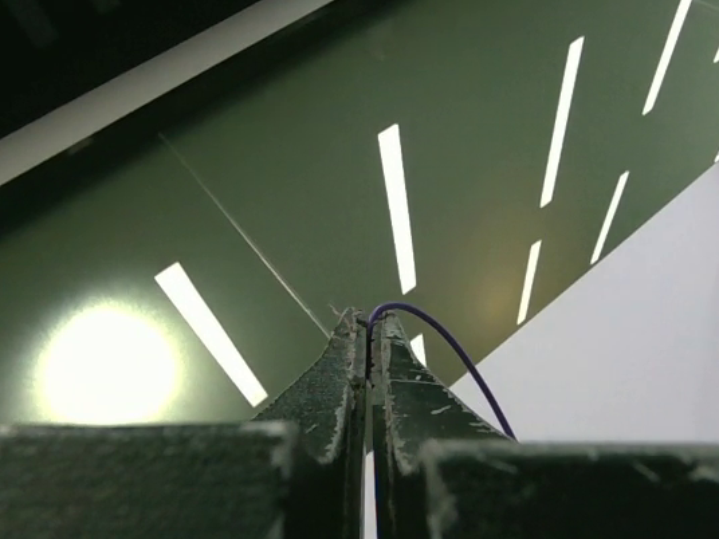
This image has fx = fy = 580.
Prompt: Give the depth of the spot at pixel (63, 503) relative to the camera. Tell me briefly.
Response: Maybe 0.034 metres.

Prompt: The spot at pixel (511, 296) closer than the spot at pixel (714, 95)? True or false?
Response: true

Prompt: How far back from the lens is the spot at pixel (547, 114)? Tell me briefly.
Response: 1.191 metres from the camera.

Prompt: Give me the depth of the spot at pixel (290, 90). Tell me briefly.
Response: About 1.313 metres.

